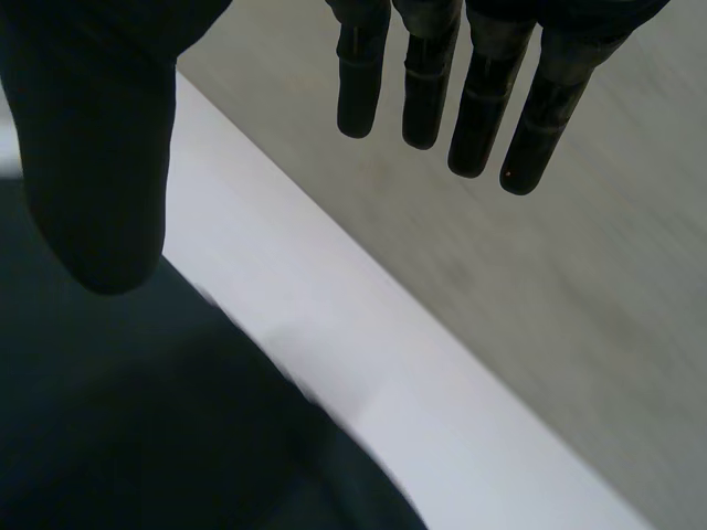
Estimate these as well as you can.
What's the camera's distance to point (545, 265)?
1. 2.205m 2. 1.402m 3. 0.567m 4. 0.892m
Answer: 3.
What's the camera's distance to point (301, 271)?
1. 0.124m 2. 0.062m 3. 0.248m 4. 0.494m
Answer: 4.
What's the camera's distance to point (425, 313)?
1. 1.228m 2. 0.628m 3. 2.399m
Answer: 2.
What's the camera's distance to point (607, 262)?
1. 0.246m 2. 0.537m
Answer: 2.
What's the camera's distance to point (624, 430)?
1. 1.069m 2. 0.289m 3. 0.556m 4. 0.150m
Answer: 3.
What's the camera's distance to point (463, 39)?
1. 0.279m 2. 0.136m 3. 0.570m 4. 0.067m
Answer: 3.
